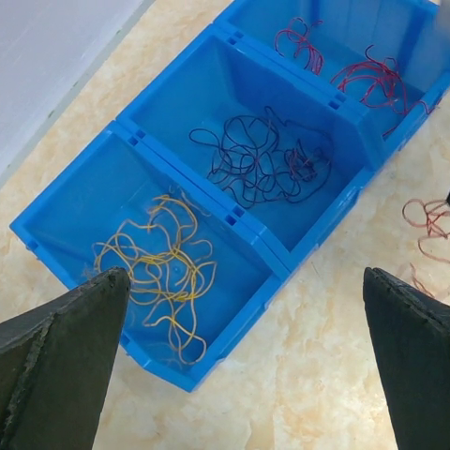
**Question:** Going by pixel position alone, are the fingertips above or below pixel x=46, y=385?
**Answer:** Above.

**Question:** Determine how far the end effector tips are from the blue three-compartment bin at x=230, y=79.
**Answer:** 40 cm.

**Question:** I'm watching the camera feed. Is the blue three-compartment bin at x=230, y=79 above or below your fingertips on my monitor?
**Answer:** Above.

